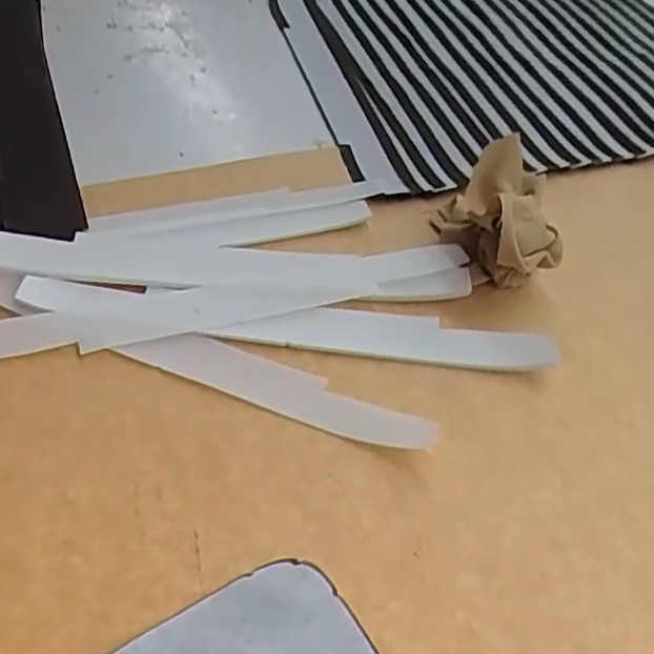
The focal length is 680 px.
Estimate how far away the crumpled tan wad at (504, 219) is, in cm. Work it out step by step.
Opposite edges: (490, 142), (557, 266)
Physical size ≈ 7.4 cm
Size in pixels = √((557 - 490)² + (266 - 142)²) = 141 px
Depth = focal length × physical size / size in pixels = 680 × 7.4 / 141 = 35.7 cm
